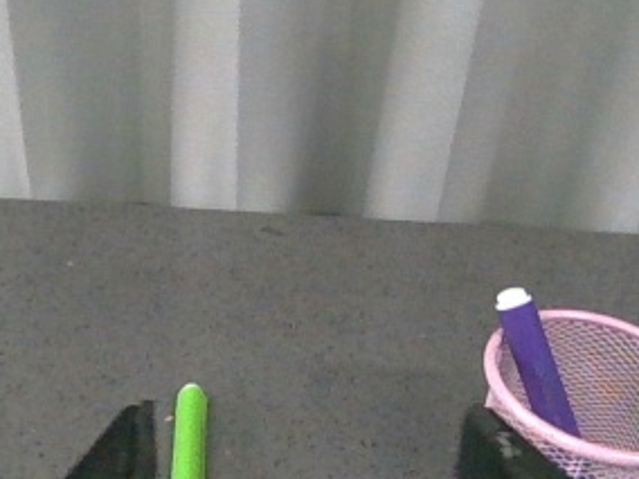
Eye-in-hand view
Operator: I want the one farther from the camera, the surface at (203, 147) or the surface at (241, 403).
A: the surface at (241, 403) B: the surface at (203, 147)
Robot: B
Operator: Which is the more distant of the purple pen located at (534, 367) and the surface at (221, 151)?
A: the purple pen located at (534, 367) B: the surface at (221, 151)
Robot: B
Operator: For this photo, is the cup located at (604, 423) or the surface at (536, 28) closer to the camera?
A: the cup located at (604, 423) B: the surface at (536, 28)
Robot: A
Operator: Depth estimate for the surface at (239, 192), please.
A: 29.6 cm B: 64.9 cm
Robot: B
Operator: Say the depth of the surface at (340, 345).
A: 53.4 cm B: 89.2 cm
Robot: A
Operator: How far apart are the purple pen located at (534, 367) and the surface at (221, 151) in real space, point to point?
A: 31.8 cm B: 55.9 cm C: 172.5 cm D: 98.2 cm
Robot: A
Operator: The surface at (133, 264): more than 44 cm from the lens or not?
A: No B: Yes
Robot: B
